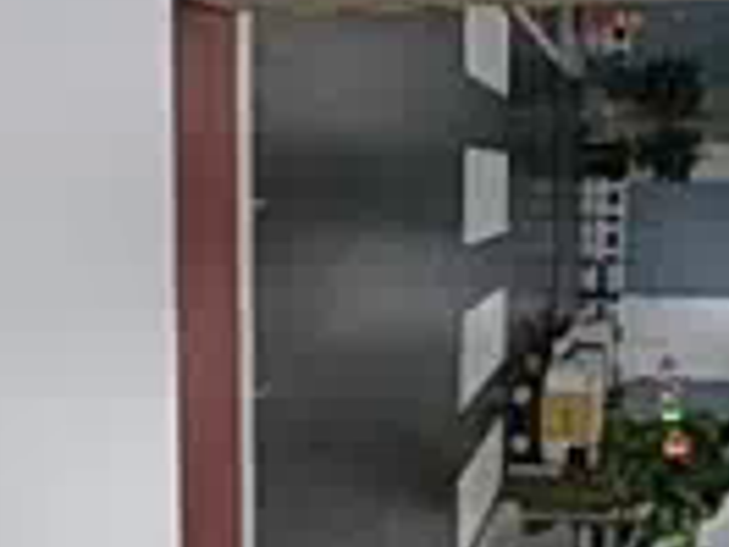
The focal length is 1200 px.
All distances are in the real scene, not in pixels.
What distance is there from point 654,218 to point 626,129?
0.863 metres

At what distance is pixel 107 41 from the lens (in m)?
0.517

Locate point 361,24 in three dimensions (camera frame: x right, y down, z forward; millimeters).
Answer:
(-12, -872, 4294)

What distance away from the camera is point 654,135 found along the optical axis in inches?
432.95

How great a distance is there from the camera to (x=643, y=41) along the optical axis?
1090.5cm

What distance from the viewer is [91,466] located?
1.652 ft

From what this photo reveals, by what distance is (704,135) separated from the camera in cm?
1091.0

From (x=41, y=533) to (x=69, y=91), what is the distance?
0.176m

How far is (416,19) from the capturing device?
522.8 cm

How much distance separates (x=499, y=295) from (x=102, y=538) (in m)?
7.578

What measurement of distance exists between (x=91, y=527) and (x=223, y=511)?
255.4 centimetres

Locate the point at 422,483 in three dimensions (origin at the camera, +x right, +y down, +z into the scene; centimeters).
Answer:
(27.1, 99.8, 561.5)

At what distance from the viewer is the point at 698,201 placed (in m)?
10.755

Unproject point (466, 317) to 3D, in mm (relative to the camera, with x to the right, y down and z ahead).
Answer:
(570, 258, 6740)

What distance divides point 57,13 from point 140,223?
113 millimetres

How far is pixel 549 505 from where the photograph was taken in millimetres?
8636

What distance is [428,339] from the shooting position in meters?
5.642
